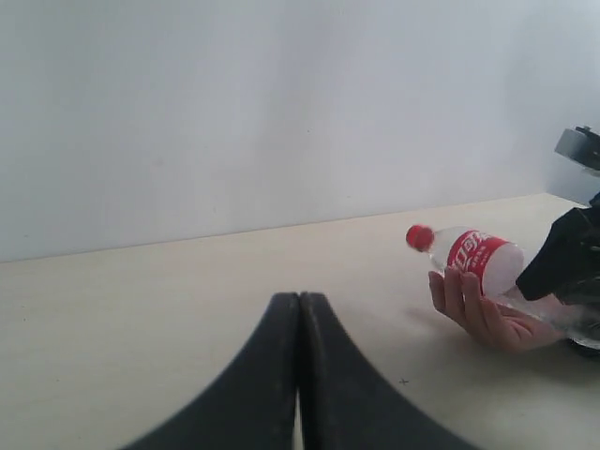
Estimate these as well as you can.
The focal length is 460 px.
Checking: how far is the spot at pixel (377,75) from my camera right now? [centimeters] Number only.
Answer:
71.9
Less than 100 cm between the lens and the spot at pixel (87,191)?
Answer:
Yes.
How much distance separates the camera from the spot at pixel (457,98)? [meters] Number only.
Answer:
0.799
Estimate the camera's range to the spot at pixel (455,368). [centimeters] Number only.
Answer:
46.1
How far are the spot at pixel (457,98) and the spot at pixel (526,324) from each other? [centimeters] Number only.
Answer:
47.6
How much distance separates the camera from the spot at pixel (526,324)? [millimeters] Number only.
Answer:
428
